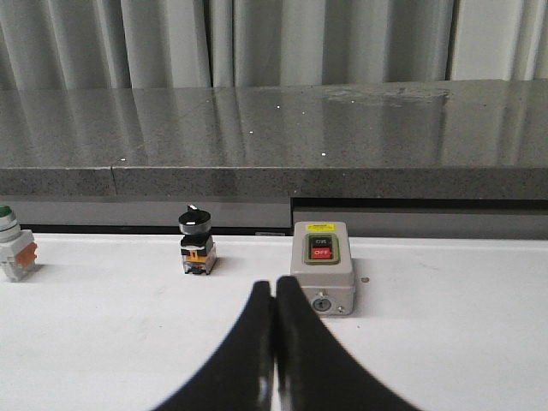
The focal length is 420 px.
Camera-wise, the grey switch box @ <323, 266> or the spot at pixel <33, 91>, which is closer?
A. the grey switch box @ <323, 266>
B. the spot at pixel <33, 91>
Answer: A
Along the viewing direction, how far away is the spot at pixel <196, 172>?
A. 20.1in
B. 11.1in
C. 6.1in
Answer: A
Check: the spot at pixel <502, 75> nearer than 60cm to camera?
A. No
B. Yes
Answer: A
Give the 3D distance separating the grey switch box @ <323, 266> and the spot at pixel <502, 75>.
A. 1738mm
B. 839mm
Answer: B
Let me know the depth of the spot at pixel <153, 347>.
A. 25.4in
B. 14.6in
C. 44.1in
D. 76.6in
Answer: B
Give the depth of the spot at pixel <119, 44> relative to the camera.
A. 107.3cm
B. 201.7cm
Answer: A
